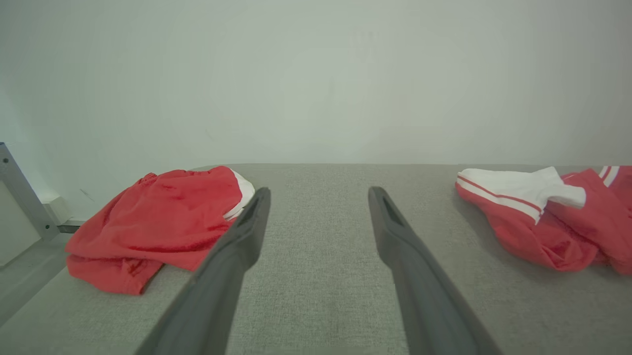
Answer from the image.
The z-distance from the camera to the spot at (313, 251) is 270 millimeters.
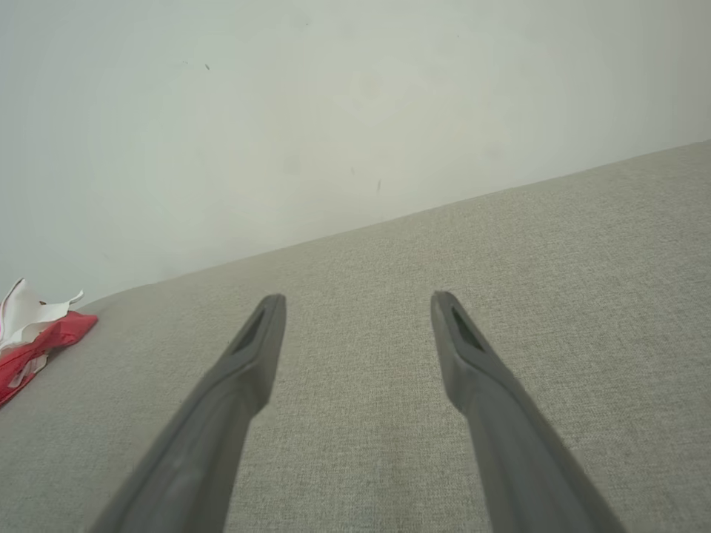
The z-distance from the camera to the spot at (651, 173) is 334 millimeters.
